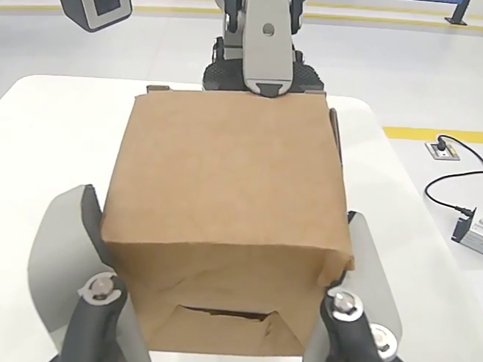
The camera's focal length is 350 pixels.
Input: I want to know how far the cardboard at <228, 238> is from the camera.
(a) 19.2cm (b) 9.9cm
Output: (b) 9.9cm
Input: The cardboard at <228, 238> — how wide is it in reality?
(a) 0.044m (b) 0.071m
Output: (b) 0.071m
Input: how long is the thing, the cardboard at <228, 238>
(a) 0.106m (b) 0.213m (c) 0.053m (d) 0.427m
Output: (a) 0.106m
